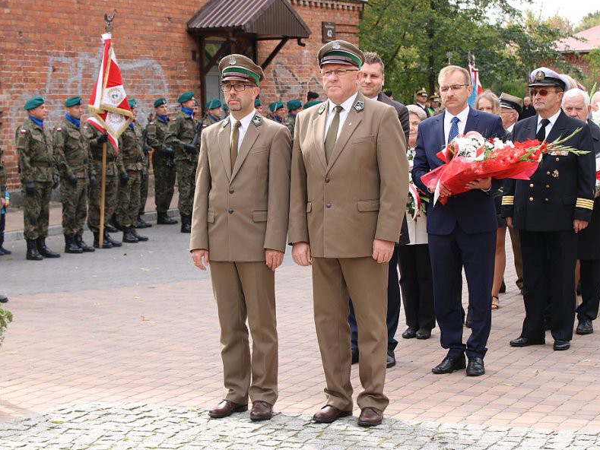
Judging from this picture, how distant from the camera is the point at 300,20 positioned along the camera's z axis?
22216 mm

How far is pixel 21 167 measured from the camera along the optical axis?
43.8 feet

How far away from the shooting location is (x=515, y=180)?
803 centimetres

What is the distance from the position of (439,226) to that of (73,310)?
14.7ft

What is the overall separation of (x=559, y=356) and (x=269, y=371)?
2.79 metres

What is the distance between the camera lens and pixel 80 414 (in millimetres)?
6084

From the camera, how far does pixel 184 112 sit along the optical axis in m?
17.2

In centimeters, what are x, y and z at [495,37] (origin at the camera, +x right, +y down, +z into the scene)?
(654, -628, 3137)

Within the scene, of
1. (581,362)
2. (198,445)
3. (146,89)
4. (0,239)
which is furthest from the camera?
(146,89)

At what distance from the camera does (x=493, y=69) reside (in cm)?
3099

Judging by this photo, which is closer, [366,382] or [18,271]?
[366,382]

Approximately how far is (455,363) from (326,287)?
1729 mm

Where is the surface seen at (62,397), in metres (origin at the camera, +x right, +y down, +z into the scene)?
(-1.66, 1.21, 6.63)

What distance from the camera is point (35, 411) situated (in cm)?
627

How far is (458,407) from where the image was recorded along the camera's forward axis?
609 cm

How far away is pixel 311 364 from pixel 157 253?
23.0ft

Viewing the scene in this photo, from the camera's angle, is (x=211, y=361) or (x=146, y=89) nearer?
(x=211, y=361)

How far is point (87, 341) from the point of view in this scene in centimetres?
844

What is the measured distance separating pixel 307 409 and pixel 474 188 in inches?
80.4

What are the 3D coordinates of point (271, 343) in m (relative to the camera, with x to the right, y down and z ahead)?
(-0.18, 0.75, 5.95)

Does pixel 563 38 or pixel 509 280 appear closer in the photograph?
pixel 509 280

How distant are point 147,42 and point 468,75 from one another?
1444cm

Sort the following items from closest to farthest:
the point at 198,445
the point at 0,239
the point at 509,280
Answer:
the point at 198,445 < the point at 509,280 < the point at 0,239
